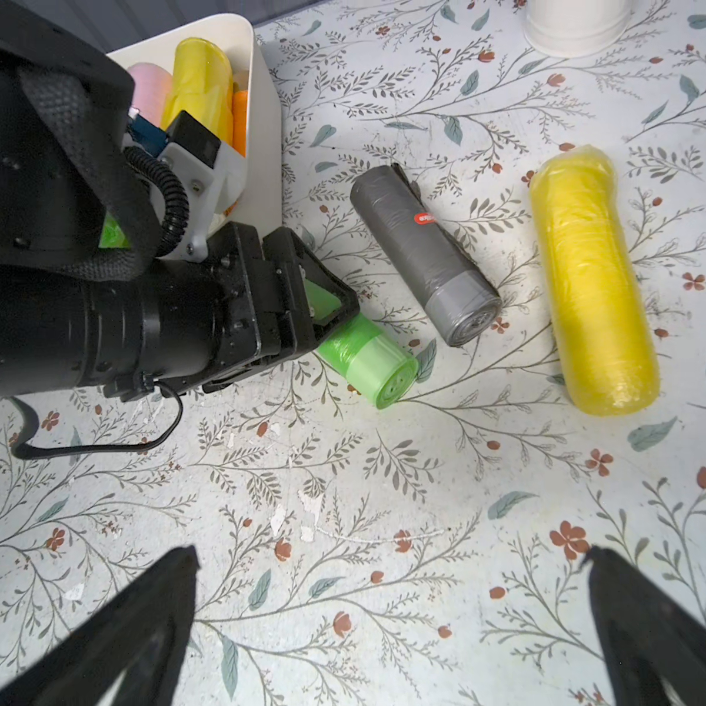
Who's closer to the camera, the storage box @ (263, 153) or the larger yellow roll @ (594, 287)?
larger yellow roll
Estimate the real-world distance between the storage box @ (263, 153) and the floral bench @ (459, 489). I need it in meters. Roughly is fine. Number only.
0.29
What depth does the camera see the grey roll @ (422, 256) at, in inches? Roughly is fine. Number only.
11
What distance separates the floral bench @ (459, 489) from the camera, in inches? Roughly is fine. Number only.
10
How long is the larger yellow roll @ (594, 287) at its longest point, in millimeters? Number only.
165
